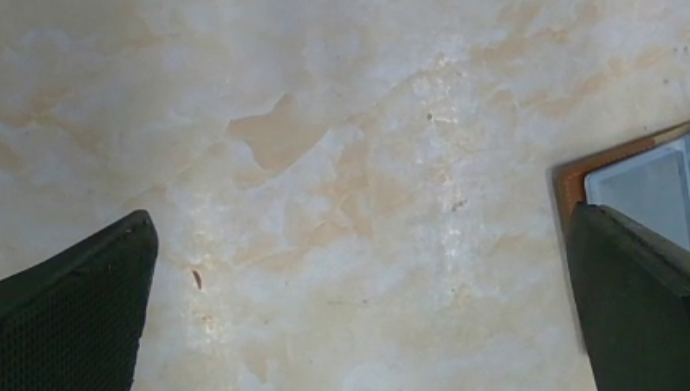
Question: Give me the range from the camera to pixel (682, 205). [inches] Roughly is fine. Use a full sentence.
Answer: In this image, the depth of pixel (682, 205) is roughly 14 in.

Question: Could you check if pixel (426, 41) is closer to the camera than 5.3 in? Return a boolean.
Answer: false

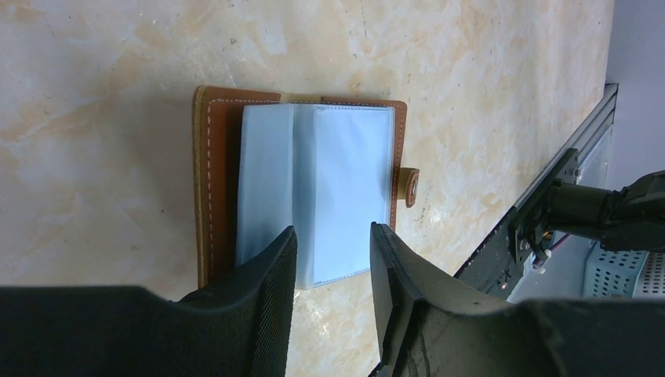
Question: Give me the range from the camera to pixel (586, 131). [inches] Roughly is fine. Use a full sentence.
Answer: In this image, the depth of pixel (586, 131) is roughly 20 in.

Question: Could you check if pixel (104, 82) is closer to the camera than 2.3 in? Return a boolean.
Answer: false

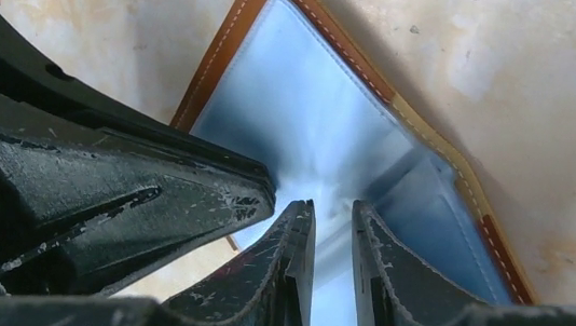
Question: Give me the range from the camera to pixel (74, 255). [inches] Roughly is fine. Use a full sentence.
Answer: In this image, the depth of pixel (74, 255) is roughly 6 in.

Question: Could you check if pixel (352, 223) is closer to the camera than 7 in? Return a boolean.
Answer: true

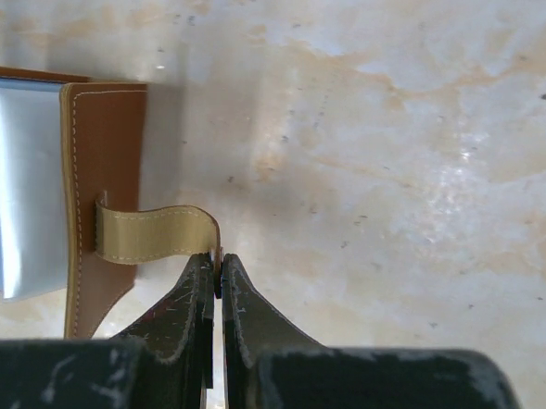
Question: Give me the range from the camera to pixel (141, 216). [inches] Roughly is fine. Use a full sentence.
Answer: In this image, the depth of pixel (141, 216) is roughly 6 in.

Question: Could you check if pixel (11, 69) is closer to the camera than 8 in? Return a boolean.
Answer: true

